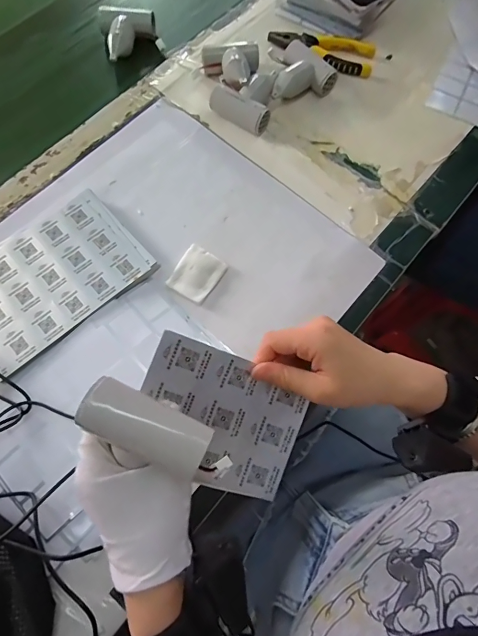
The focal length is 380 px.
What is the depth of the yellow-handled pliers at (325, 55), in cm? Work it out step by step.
Edge pixels: (267, 38), (373, 58)
Actual size across the line of sight: about 15.5 cm
Size in pixels = sqrt((373 - 267)^2 + (58 - 38)^2) = 108 px
Depth = focal length * actual size / size in pixels = 380 * 15.5 / 108 = 54.5 cm
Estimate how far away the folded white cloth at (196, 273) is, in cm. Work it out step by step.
Edge pixels: (211, 253), (183, 296)
Actual size across the line of sight: about 5.9 cm
Size in pixels = sqrt((211 - 183)^2 + (296 - 253)^2) = 51 px
Depth = focal length * actual size / size in pixels = 380 * 5.9 / 51 = 44.0 cm
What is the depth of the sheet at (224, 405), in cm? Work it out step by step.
Edge pixels: (140, 389), (292, 448)
Actual size across the line of sight: about 12.6 cm
Size in pixels = sqrt((292 - 140)^2 + (448 - 389)^2) = 163 px
Depth = focal length * actual size / size in pixels = 380 * 12.6 / 163 = 29.4 cm
